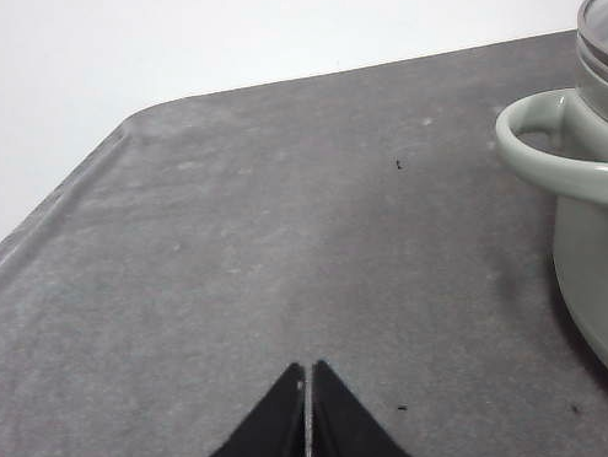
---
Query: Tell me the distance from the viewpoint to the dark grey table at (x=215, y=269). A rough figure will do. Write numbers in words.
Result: Sixteen inches.
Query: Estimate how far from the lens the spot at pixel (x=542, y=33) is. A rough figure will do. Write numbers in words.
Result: Twenty-seven inches.
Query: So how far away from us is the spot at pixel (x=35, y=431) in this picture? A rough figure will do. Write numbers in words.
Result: Twelve inches.
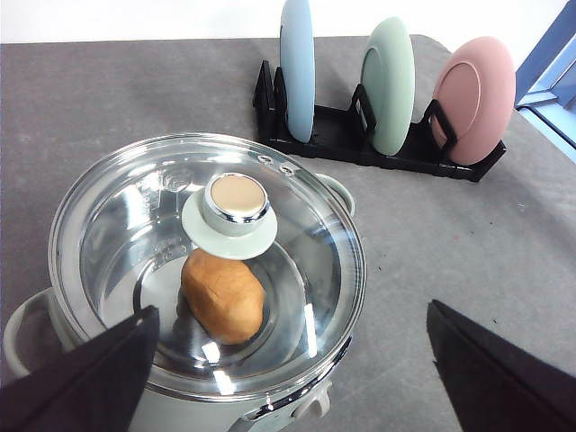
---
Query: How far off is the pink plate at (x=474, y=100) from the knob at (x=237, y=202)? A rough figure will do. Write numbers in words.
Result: Nineteen inches.
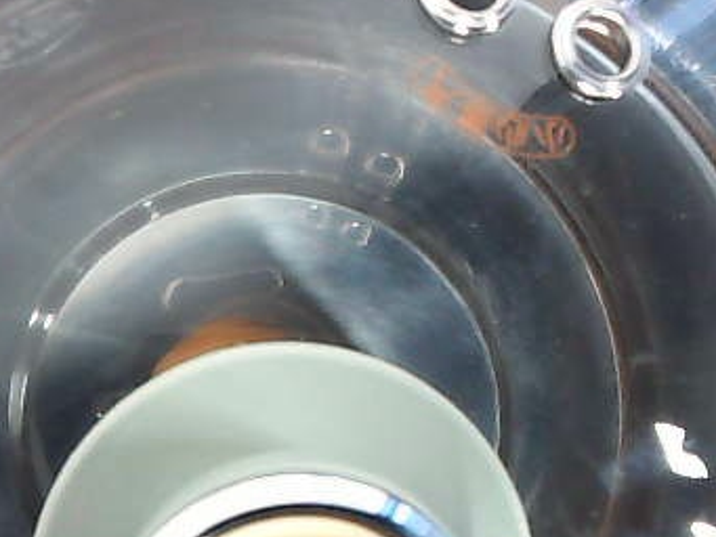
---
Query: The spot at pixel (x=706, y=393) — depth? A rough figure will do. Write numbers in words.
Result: Eight inches.
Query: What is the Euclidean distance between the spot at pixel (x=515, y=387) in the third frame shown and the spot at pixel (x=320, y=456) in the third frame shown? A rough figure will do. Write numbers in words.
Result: Six inches.
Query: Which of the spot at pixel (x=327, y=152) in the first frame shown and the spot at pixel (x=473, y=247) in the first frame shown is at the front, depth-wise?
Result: The spot at pixel (x=473, y=247) in the first frame shown.
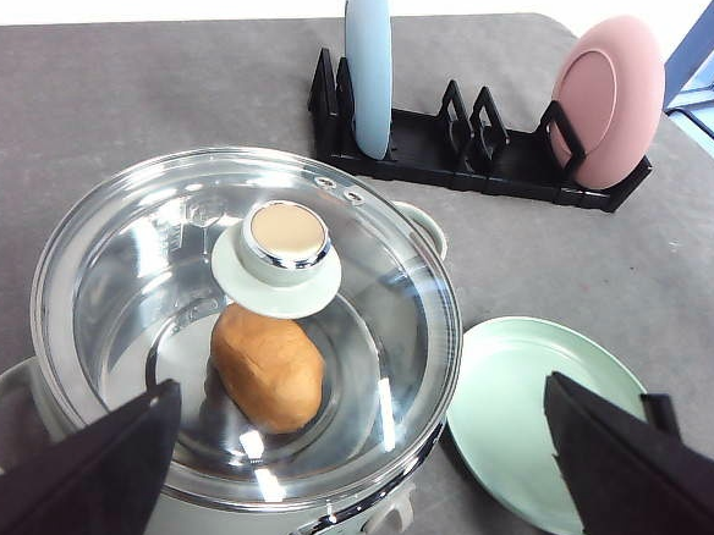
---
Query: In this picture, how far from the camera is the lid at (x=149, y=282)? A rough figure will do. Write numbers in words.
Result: Fifteen inches.
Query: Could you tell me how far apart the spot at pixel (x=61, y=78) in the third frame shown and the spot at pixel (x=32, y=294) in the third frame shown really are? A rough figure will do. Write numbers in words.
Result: Three inches.
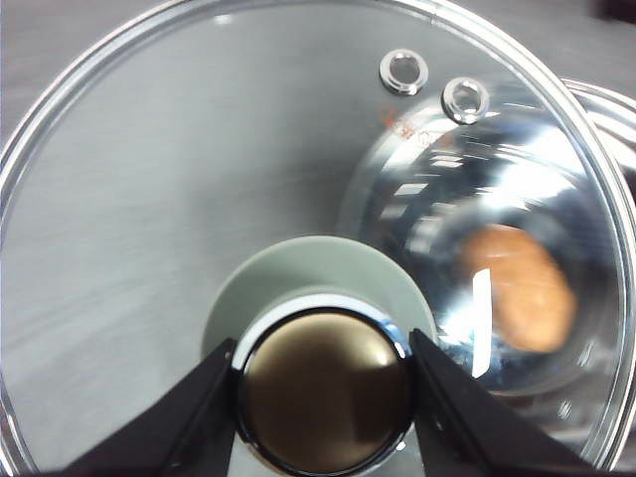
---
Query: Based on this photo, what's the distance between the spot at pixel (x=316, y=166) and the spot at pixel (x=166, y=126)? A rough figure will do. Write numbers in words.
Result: Six inches.
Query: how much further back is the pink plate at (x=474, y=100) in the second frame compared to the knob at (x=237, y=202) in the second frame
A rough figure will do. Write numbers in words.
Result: Thirteen inches.
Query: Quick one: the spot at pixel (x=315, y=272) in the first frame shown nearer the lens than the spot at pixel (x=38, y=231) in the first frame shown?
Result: Yes.
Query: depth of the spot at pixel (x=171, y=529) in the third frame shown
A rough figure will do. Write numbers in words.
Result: Four inches.
